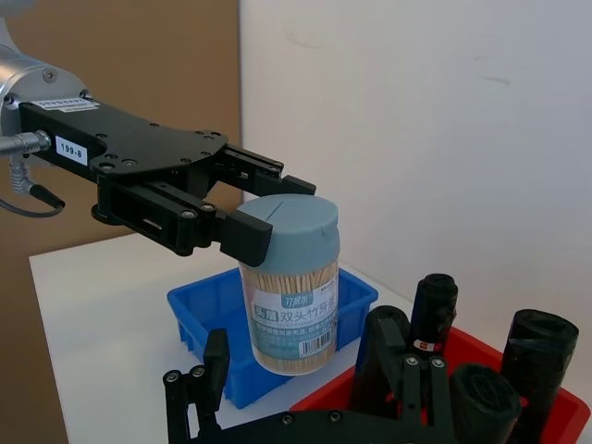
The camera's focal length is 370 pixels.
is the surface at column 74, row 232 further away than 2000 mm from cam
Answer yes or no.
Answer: no
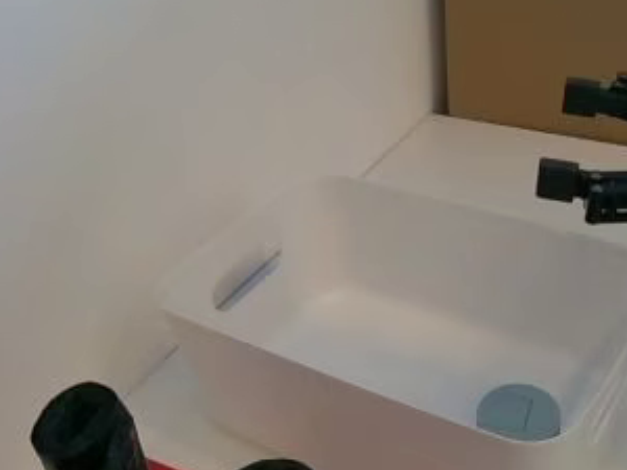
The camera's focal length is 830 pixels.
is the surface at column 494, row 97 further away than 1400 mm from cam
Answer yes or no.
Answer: no
